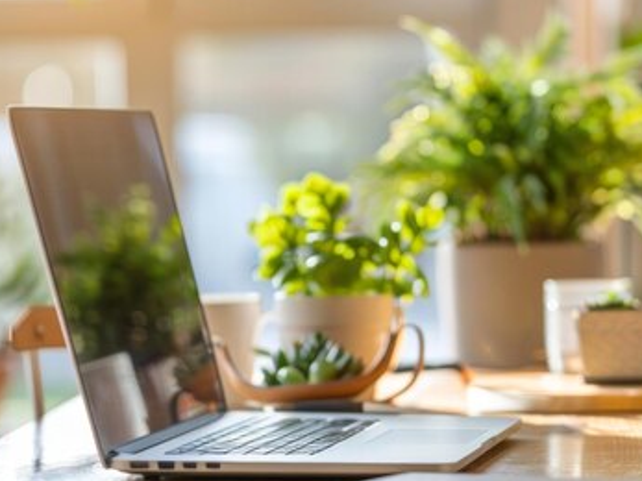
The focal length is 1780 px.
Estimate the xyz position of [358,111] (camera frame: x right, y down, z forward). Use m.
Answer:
(0.08, -0.29, 3.96)

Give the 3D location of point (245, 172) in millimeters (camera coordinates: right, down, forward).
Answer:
(-170, -151, 3990)

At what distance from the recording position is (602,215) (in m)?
2.20

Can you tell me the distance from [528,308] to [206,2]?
1908 mm

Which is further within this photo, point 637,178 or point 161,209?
point 637,178

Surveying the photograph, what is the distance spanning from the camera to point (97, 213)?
152 centimetres

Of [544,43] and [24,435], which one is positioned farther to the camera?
[544,43]

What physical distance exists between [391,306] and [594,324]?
23 centimetres

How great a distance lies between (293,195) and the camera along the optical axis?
194cm

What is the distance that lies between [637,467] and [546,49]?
0.99m

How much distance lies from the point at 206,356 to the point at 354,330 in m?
0.27

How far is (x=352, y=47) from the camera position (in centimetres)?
394

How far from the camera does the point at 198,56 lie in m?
3.94

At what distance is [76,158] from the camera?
1.51m

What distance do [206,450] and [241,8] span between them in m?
2.59

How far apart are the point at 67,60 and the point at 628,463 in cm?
276

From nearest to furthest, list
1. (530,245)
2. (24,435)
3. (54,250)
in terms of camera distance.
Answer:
(54,250), (24,435), (530,245)

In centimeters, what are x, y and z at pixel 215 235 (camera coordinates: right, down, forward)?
(-24, -1, 400)

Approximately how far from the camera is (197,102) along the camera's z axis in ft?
13.0

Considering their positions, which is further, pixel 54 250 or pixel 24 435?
pixel 24 435

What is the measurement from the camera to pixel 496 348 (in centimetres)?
216

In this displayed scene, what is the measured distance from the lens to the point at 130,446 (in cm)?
140

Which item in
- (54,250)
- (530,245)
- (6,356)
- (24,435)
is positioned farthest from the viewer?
(6,356)
